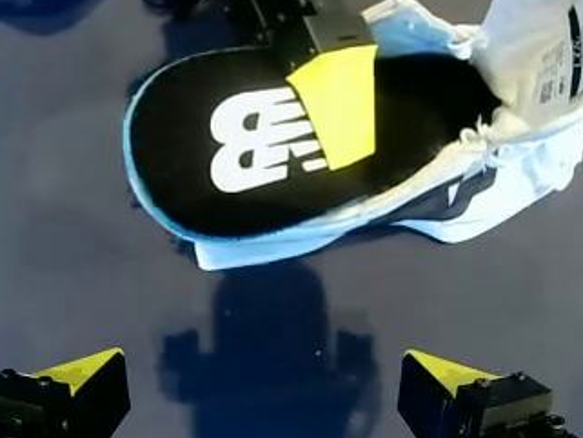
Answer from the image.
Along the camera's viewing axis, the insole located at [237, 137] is 4.4 inches out.
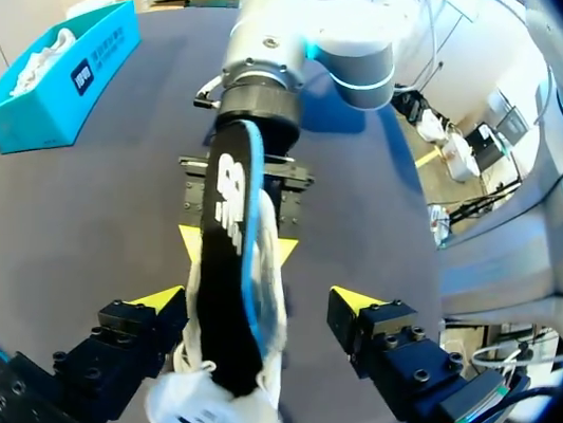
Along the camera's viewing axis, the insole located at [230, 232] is 5.2 inches out.
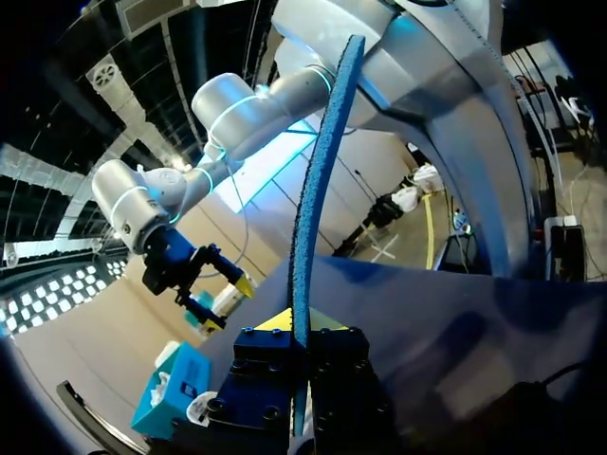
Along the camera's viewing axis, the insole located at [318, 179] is 2.7 inches out.
